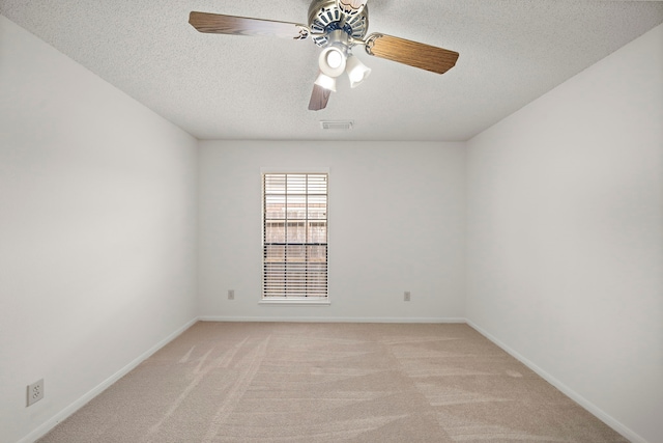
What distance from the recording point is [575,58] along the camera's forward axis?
87.0 inches

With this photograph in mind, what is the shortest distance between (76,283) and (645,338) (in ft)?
12.5

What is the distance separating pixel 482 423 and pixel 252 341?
244cm

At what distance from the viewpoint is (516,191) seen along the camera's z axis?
3.26 metres

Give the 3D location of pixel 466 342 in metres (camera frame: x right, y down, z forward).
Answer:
(1.55, 1.39, 3.65)

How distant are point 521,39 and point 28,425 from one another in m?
3.88

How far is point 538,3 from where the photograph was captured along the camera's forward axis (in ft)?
5.46

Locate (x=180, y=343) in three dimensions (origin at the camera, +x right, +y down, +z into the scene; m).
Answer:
(-1.71, 1.38, 3.60)

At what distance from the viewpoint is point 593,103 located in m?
2.32

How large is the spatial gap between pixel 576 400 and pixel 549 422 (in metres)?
0.44

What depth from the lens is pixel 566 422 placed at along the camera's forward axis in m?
2.21

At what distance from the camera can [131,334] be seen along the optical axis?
297 cm

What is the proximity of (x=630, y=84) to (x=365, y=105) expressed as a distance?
1909 mm

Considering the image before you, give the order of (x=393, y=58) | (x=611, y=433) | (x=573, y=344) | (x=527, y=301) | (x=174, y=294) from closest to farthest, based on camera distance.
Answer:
(x=393, y=58) → (x=611, y=433) → (x=573, y=344) → (x=527, y=301) → (x=174, y=294)

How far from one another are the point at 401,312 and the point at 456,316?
767mm

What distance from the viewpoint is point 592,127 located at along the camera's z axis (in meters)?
2.34

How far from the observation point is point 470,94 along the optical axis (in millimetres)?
2826

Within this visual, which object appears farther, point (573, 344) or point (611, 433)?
point (573, 344)

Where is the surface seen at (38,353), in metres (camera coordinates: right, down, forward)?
(-1.87, 0.84, 2.03)

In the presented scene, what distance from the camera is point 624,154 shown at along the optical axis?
2094mm

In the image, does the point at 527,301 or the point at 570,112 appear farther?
the point at 527,301

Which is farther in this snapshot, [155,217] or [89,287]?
[155,217]

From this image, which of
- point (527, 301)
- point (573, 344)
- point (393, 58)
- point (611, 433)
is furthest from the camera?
point (527, 301)
